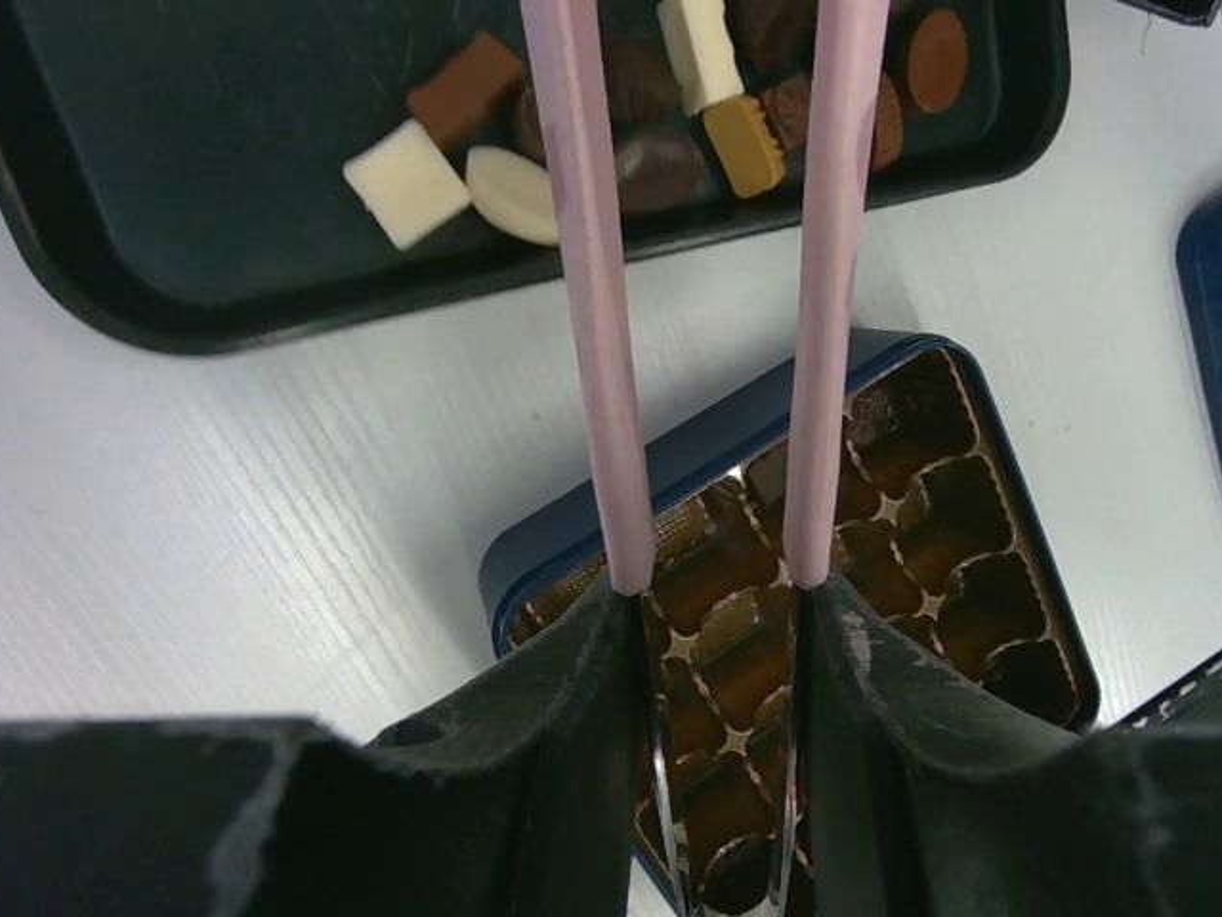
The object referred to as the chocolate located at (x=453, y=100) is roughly 34 millimetres long.
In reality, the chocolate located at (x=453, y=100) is 19 millimetres wide.
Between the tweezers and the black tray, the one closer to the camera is the tweezers.
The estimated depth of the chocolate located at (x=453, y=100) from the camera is 244 millimetres.
